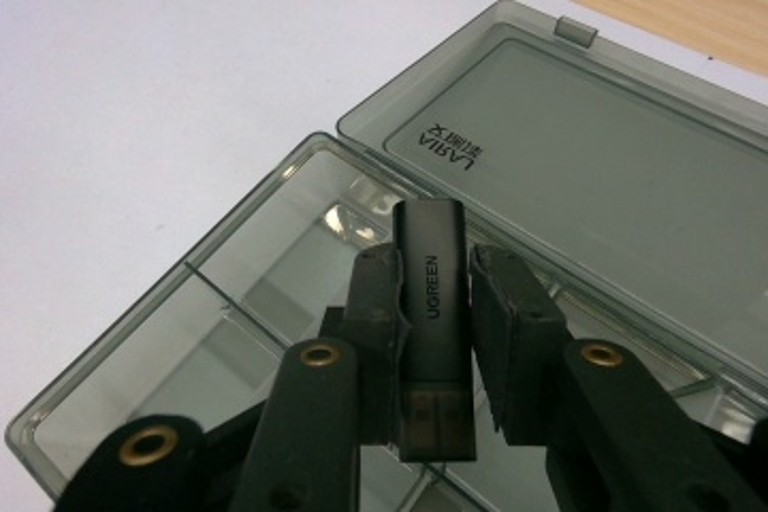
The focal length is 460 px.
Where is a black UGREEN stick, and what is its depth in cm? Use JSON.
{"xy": [432, 321], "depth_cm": 8.8}
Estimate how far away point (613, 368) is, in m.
0.067
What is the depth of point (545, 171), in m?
0.196
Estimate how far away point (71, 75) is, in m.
0.242
